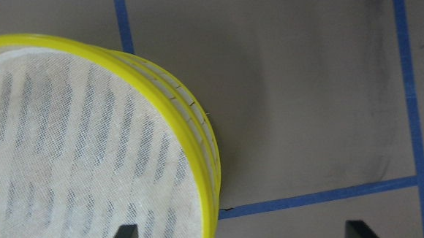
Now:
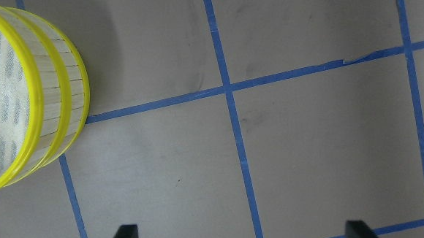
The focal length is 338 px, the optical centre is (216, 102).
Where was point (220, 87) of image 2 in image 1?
[411, 177]
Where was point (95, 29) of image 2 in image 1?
[236, 87]
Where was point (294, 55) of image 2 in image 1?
out of view
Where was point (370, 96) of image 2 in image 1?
out of view
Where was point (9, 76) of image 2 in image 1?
[141, 175]
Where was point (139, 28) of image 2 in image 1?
[302, 88]
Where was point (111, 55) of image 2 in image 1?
[256, 125]
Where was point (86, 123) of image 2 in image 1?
hidden
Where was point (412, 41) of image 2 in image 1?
out of view
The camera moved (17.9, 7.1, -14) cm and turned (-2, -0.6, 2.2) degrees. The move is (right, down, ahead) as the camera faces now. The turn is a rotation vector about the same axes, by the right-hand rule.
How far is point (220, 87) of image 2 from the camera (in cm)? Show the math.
Same point in image 1: (411, 177)
Lens distortion: small
Without the rotation = (411, 177) rotated by (2, 0.6, -2.2) degrees = (417, 158)
Shift in x = 417 − 220 = 197 px
Pixels from centre = 417 − 216 = 201 px
Depth = (focal length × move right − pixels from centre × move ahead) / shift = (338 × 17.9 − 201 × (-14)) / 197 = (6050.2 − (-2814)) / 197 = 8864.2 / 197 = 45.0 cm
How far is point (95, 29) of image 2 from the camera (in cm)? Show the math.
Same point in image 1: (236, 87)
Lens distortion: small
Without the rotation = (236, 87) rotated by (2, 0.6, -2.2) degrees = (239, 74)
Shift in x = 239 − 95 = 144 px
Pixels from centre = 239 − 216 = 23 px
Depth = (focal length × move right − pixels from centre × move ahead) / shift = (338 × 17.9 − 23 × (-14)) / 144 = (6050.2 − (-322)) / 144 = 6372.2 / 144 = 44.3 cm
